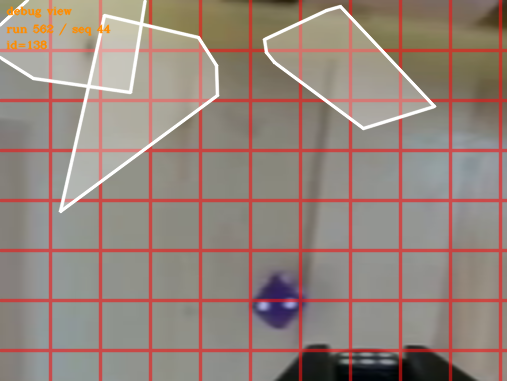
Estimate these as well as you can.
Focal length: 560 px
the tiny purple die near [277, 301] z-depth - 170 mm
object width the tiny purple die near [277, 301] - 13 mm
